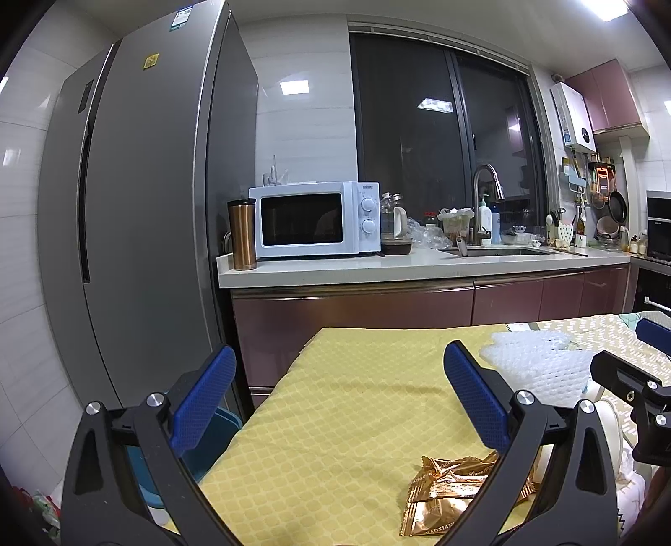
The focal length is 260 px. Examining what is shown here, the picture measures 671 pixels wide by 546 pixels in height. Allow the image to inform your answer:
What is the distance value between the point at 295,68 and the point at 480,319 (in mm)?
1441

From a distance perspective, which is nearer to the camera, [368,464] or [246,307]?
[368,464]

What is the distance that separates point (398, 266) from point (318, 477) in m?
0.590

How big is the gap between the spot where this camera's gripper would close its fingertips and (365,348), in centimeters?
29.1

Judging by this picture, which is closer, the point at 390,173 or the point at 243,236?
the point at 243,236

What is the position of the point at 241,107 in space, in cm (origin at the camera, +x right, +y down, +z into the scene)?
(-39.0, -66.1, 84.2)

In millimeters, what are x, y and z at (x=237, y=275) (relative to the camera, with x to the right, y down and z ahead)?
(-272, 12, 663)

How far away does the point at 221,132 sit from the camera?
0.667 m

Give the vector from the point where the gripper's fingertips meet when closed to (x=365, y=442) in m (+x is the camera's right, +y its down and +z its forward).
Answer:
(0.026, 0.129, 0.078)

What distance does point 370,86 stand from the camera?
1.196m

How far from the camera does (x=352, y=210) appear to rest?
834 millimetres

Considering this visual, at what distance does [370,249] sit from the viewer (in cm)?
89.0

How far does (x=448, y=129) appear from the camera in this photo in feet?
4.199

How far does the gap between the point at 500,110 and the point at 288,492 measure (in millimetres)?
2089

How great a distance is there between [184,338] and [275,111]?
1.108 m

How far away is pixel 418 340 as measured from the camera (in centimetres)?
41.5

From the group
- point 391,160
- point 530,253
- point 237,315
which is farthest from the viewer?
point 391,160

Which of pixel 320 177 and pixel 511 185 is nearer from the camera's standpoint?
pixel 320 177

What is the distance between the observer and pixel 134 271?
0.524m

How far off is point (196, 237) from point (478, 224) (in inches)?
49.32

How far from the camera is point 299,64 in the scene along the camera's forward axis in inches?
41.18

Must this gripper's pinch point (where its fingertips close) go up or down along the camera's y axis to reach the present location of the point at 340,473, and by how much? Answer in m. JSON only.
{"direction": "down", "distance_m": 0.136}

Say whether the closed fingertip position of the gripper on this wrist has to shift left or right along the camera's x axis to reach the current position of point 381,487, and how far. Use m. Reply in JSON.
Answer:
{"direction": "right", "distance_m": 0.035}

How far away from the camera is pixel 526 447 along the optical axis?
41 millimetres

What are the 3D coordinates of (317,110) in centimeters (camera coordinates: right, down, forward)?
(-10.5, -80.0, 111.4)

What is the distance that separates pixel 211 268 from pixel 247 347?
0.829ft

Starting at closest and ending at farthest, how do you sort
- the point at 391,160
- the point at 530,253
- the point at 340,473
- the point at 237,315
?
the point at 340,473 → the point at 237,315 → the point at 530,253 → the point at 391,160
